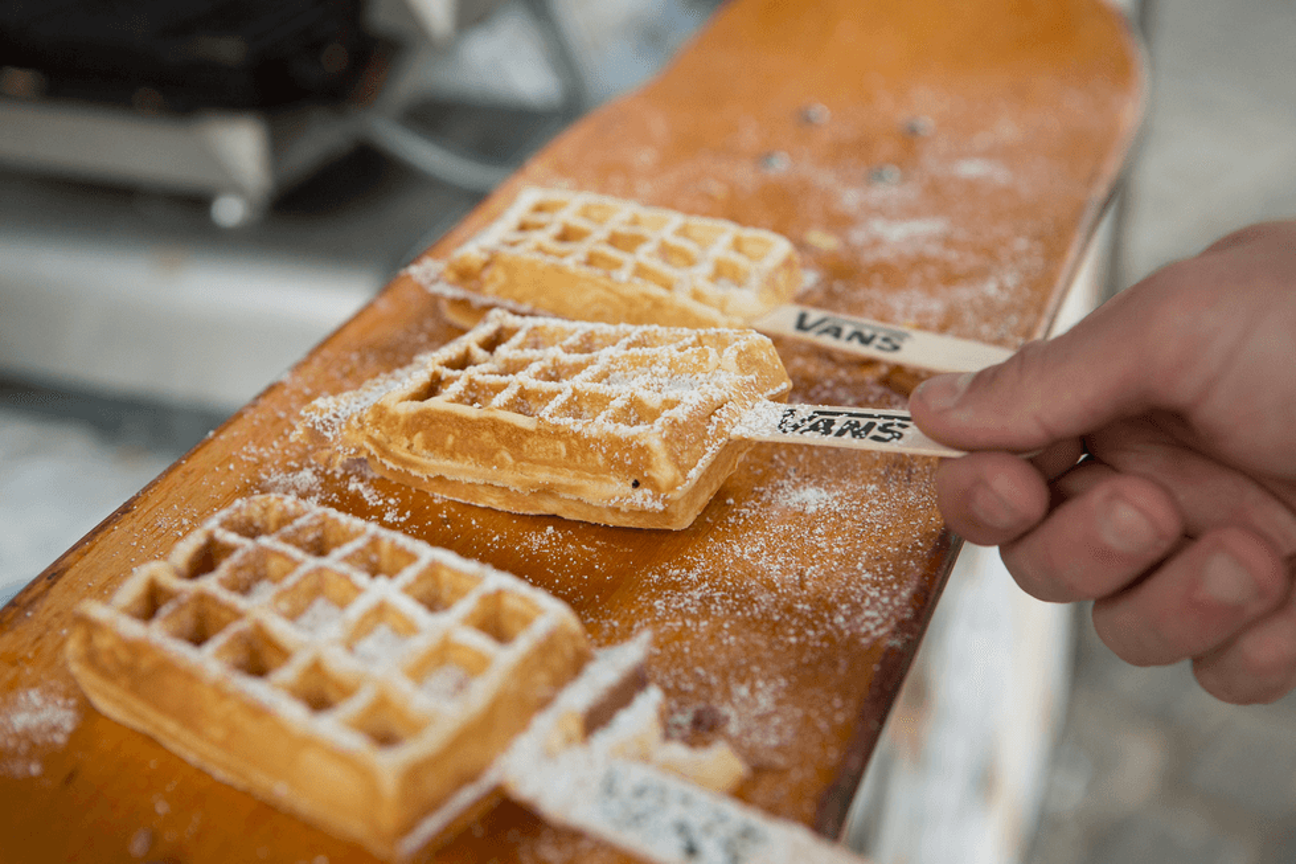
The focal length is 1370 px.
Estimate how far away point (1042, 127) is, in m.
0.57
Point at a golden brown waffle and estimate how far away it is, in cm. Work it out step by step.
Pixel: (331, 666)
Edges: (77, 626), (549, 697)
Apparent span = √((549 - 77)² + (697 - 626)²) = 477 px
True span ≈ 10.5 cm
Depth = focal length · true span / apparent span = 1370 · 10.5 / 477 = 30.2 cm
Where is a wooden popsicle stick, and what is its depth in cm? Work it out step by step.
Pixel: (771, 324)
Edges: (406, 271), (1009, 356)
Apparent span = √((1009 - 406)² + (356 - 271)²) = 609 px
True span ≈ 18.5 cm
Depth = focal length · true span / apparent span = 1370 · 18.5 / 609 = 41.6 cm
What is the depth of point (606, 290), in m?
0.43
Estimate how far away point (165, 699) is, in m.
0.30
